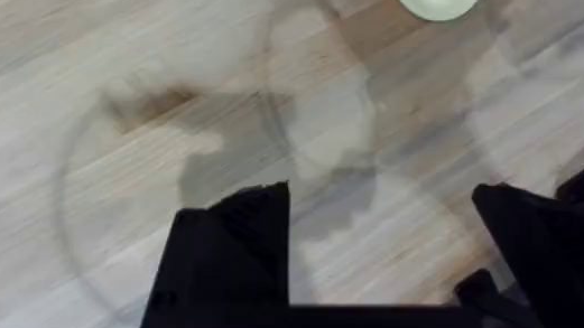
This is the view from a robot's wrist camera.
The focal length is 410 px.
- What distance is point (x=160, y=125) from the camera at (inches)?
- 14.9 inches
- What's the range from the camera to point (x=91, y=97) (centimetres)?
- 36.4 centimetres
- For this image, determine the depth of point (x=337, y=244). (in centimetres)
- 42.6 centimetres
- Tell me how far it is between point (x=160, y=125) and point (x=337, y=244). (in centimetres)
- 21.3 centimetres
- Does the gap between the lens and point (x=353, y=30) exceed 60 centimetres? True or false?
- false
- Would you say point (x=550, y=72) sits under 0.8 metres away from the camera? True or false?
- true
